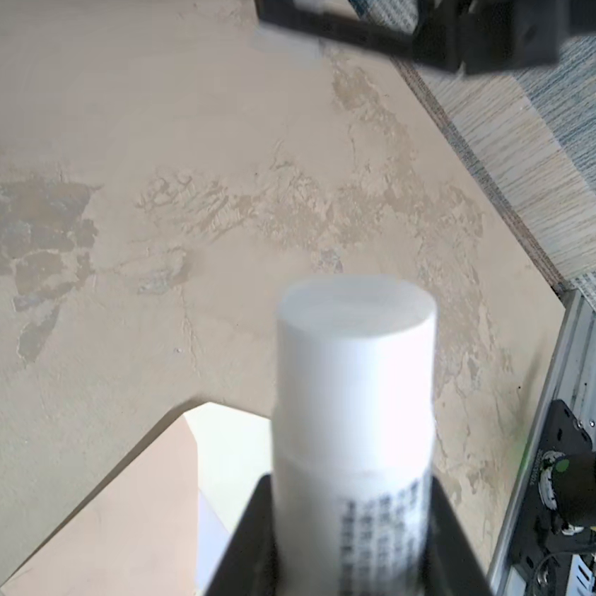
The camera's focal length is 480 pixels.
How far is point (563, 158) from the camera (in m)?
0.659
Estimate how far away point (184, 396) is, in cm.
32.1
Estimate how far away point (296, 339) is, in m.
0.063
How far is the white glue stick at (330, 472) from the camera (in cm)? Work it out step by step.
Physical size: about 2.2 cm
Edge pixels: (273, 472), (429, 473)
Apparent size = sqrt((429 - 273)^2 + (473 - 472)^2) = 156 px
Depth = focal length * physical size / apparent size = 480 * 2.2 / 156 = 6.8 cm
